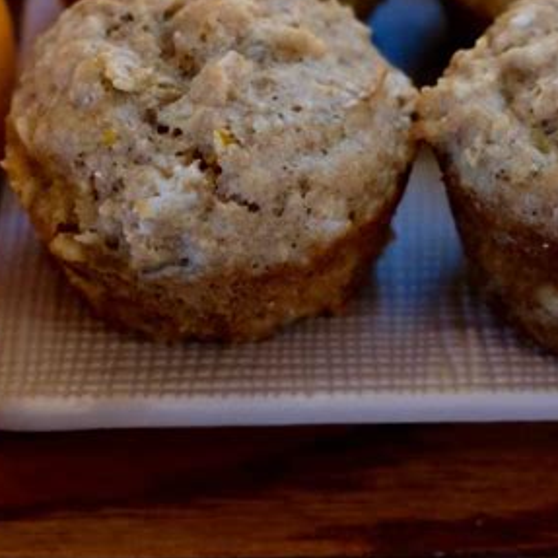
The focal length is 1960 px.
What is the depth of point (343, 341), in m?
0.36
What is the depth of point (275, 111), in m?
0.34
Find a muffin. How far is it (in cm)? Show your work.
Position in the image: (210, 150)
Endpoints: (8, 135), (409, 166)
Apparent size = √((409 − 8)² + (166 − 135)²) = 402 px
Real size ≈ 7.0 cm
Depth = focal length × real size / apparent size = 1960 × 7.0 / 402 = 34.1 cm
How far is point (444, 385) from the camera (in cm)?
34.6
